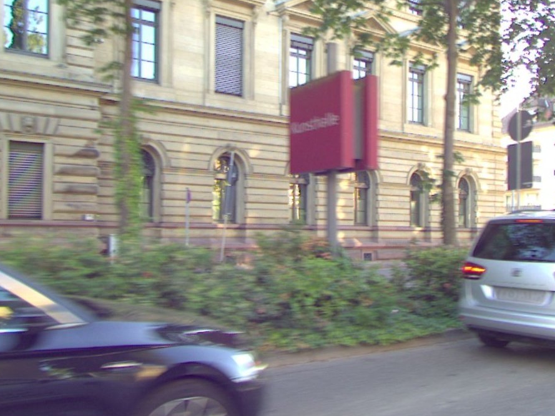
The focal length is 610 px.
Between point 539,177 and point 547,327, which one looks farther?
point 539,177

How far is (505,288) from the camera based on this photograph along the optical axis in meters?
6.86

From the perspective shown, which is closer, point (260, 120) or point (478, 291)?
point (478, 291)

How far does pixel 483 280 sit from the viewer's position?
23.6ft

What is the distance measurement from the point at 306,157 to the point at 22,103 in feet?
37.8

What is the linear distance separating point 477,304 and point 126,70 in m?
5.04

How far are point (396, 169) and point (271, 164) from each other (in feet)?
23.2

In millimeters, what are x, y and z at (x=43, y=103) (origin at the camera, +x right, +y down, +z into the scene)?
(-6787, -2926, 17529)

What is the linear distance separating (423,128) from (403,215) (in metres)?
4.15

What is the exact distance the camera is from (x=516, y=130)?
12492mm

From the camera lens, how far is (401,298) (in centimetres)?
968

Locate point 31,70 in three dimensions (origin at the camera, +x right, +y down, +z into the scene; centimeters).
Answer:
(-696, -374, 1710)

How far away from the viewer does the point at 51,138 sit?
58.2ft

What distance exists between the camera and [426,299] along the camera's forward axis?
369 inches

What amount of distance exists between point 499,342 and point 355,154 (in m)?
3.04

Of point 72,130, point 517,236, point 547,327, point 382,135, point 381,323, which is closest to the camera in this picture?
point 547,327

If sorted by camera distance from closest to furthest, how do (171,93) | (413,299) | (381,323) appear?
1. (381,323)
2. (413,299)
3. (171,93)

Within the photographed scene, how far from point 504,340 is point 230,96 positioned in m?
16.3

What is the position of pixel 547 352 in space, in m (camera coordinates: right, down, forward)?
(3.18, 1.63, 7.39)

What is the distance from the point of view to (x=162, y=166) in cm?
2090

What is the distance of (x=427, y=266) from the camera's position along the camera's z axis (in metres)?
9.36

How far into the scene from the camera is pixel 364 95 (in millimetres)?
8626

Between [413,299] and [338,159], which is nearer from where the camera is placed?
[338,159]
